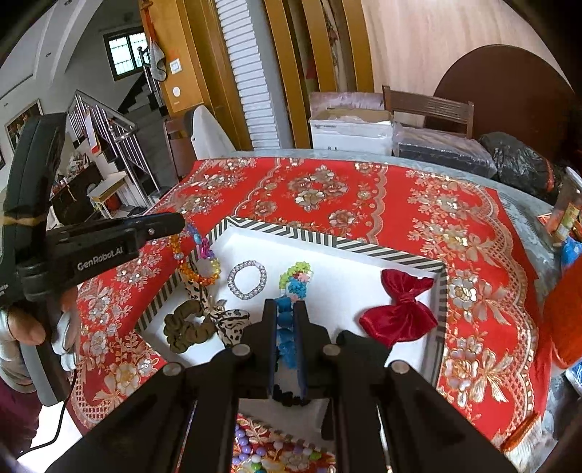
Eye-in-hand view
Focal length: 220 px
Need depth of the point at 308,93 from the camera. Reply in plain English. That's 91.3 cm.
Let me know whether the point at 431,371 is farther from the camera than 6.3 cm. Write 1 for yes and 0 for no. 1
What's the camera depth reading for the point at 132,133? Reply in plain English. It's roughly 154.4 cm from the lens.
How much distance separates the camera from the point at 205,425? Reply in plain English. 4.4 cm or so.
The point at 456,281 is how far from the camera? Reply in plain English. About 22.8 cm from the camera.
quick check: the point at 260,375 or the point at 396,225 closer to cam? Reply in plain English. The nearer one is the point at 260,375.
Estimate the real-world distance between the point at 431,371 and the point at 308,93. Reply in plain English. The distance is about 117.3 cm.
